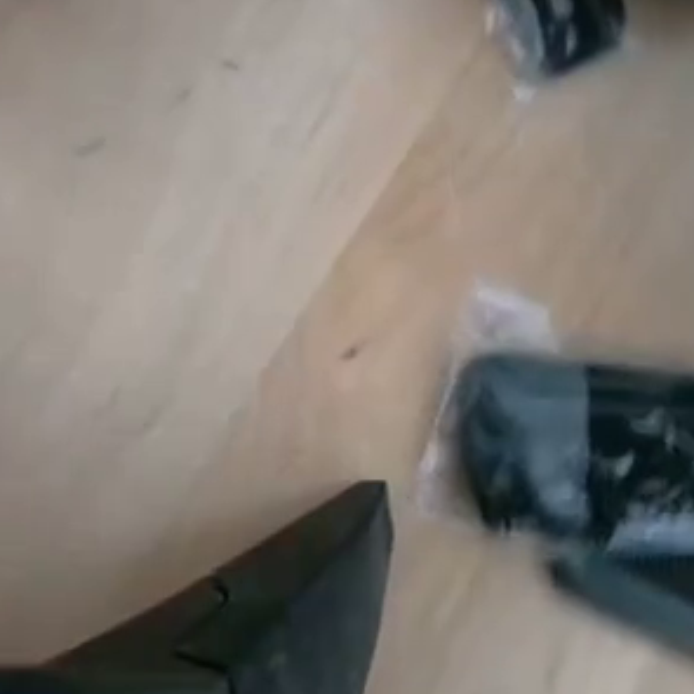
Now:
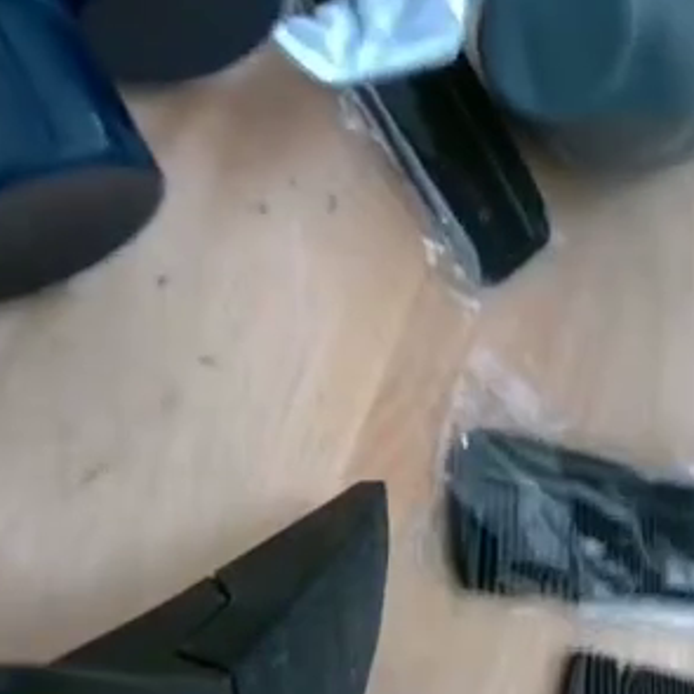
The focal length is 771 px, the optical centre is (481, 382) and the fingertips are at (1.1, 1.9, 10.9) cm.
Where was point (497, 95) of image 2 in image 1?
out of view
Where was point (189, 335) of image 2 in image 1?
[213, 34]
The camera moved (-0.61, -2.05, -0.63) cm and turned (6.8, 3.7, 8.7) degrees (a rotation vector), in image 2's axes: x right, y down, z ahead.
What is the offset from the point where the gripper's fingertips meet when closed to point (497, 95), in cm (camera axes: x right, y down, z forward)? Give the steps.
In image 1: out of view, so can't triangulate
Depth by eye ≈ 14.2 cm
Right of the camera = (x − centre x) × depth / focal length = (497 − 481) × 14.2 / 771 = 0.3 cm
Down from the camera = (y − centre y) × depth / focal length = (95 − 382) × 14.2 / 771 = -5.3 cm
From the fingertips = (right, down, depth) − fingertips = (0.3, -5.3, 14.2) − (1.1, 1.9, 10.9) = (-0.8, -7.2, 3.3) cm
Between the fingers? no
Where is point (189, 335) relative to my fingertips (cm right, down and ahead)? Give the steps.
In image 1: (213, 34)
Lens distortion: small
Corrected for the turn = (213, 34) rotated by (-6.8, -3.7, -8.7) degrees = (126, 178)
Disparity in y = 178 − 335 = -157 px
Pixels from centre = 178 − 382 = -204 px
Depth = (focal length × move down − pixels from centre × move ahead) / disparity = (771 × (-2.05) − (-204) × (-0.63)) / (-157) = (-1580.55 − 128.52) / (-157) = -1709.07 / (-157) = 10.9 cm
Right of the camera = (x − centre x) × depth / focal length = (189 − 481) × 10.9 / 771 = -4.1 cm
Down from the camera = (y − centre y) × depth / focal length = (335 − 382) × 10.9 / 771 = -0.7 cm
From the fingertips = (right, down, depth) − fingertips = (-4.1, -0.7, 10.9) − (1.1, 1.9, 10.9) = (-5.2, -2.6, 0.0) cm
Between the fingers? no
